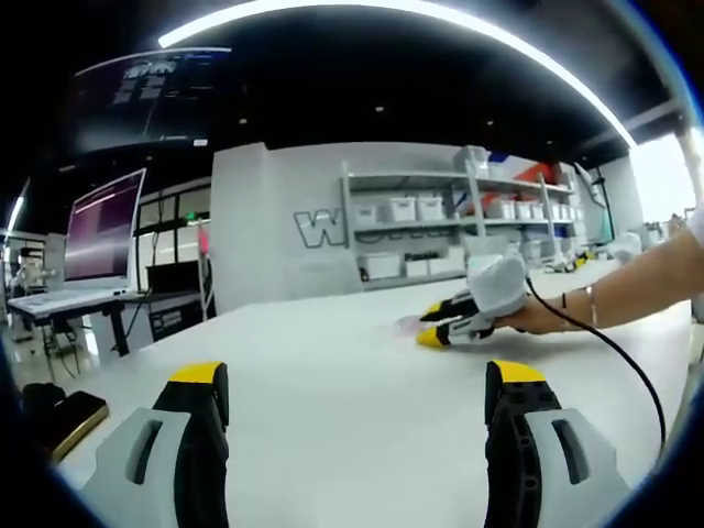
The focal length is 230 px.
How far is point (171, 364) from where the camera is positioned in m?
0.280

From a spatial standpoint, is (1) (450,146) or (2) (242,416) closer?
(2) (242,416)

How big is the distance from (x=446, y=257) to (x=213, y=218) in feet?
9.300

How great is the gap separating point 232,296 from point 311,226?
1.292 m

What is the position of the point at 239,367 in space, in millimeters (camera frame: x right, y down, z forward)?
(-179, 161, 301)

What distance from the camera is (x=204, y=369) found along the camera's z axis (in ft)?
0.282

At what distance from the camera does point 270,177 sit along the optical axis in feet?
8.961

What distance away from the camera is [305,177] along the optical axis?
282.4 cm

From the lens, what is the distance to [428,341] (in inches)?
13.30

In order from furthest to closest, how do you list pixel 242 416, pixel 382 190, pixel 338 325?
pixel 382 190, pixel 338 325, pixel 242 416

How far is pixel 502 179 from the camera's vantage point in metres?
2.564

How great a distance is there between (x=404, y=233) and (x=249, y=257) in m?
1.941

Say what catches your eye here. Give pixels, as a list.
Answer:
- bag (408, 323)

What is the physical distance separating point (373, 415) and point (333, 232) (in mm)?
2757

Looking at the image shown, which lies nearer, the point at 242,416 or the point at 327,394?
the point at 242,416

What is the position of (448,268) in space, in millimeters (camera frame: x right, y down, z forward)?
(1072, 73, 2581)

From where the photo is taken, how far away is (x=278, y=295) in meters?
2.583

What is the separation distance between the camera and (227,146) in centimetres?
251.6
